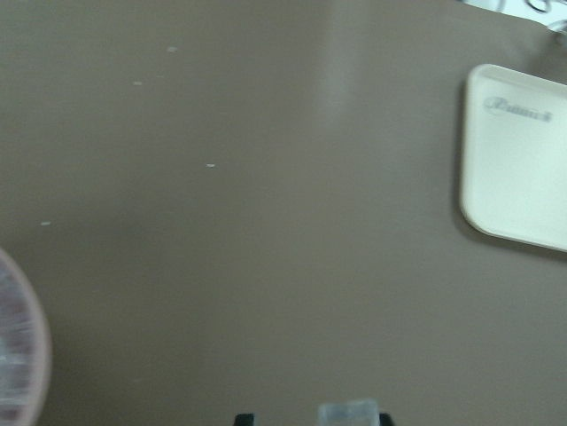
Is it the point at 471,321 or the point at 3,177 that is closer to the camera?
the point at 3,177

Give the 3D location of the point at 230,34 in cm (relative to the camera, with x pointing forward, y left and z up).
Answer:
(45.8, 5.9, 20.1)

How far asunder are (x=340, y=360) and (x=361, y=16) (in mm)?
397

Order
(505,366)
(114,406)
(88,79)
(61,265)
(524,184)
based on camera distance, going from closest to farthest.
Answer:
(114,406), (61,265), (505,366), (88,79), (524,184)

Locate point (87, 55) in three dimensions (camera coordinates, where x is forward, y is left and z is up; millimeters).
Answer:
(417, 199, 162)

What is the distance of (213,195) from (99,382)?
0.181 m

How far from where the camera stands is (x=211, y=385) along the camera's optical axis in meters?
0.334

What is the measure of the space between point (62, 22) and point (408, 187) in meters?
0.399

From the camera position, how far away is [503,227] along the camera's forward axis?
433 mm

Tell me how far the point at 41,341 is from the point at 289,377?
0.189 meters

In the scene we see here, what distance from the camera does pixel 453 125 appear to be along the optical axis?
469mm

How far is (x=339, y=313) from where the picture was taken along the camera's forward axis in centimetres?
37.2

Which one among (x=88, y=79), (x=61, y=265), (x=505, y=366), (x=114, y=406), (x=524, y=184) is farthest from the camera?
(x=524, y=184)

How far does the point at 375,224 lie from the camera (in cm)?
40.9

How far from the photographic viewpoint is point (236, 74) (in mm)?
441

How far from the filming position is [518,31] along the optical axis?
542mm

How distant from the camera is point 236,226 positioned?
383 mm

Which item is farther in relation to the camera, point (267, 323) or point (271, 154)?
point (271, 154)

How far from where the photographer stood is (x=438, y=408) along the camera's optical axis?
0.359 m

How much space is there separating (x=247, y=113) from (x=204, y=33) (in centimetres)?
10.9

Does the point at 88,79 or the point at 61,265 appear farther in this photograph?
the point at 88,79

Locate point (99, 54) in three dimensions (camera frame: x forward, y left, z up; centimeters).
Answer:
(42.0, 18.8, 16.4)

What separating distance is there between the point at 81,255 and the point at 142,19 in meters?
0.263
